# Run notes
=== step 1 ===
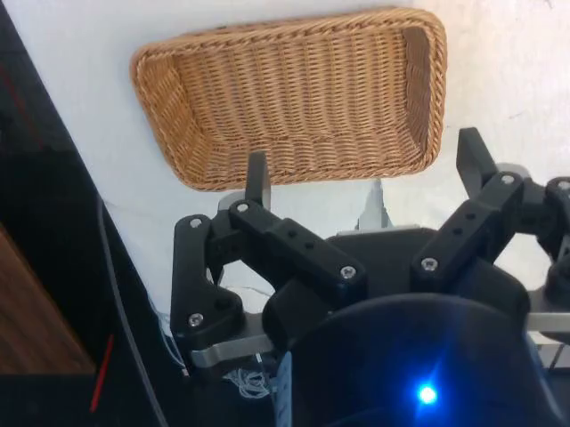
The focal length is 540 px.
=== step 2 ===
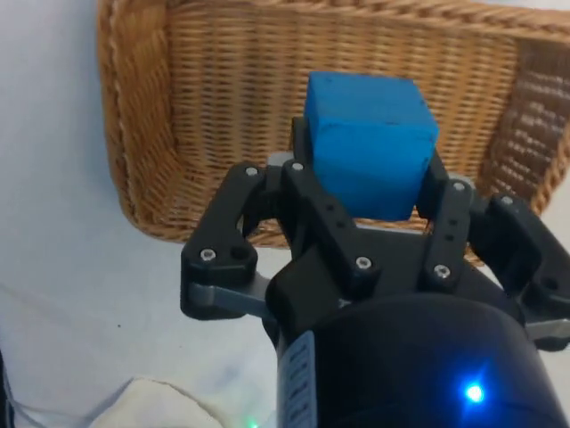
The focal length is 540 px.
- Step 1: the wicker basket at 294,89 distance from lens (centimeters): 58.1
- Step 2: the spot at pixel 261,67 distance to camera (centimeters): 35.8
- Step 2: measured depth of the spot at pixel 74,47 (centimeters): 36.0
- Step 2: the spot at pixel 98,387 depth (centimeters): 60.2
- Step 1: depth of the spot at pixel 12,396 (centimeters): 116.4
